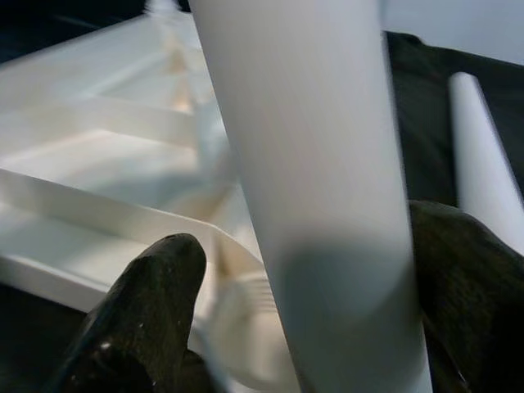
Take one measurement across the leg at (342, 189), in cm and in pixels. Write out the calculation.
Actual size ≈ 3.5 cm
Endpoints: (247, 204), (404, 180)
Size in the image = √((404 − 247)² + (204 − 180)²) = 159 px
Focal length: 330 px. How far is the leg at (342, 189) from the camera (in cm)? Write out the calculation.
Depth = focal length × actual size / size in the image = 330 × 3.5 / 159 = 7.3 cm
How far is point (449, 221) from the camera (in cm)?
7.4
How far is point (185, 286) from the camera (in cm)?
8.0
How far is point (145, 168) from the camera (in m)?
0.25
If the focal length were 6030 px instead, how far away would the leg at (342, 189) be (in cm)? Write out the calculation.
Depth = focal length × actual size / size in the image = 6030 × 3.5 / 159 = 132.7 cm
